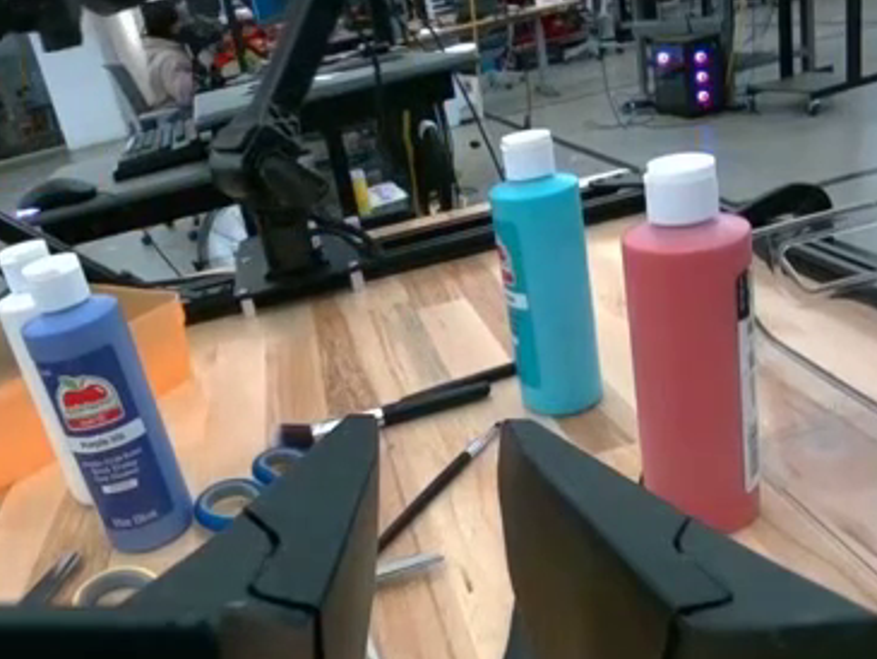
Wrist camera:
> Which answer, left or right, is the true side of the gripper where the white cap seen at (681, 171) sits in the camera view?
right
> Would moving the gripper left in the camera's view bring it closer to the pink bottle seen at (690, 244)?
no
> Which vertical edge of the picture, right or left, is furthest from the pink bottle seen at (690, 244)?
left
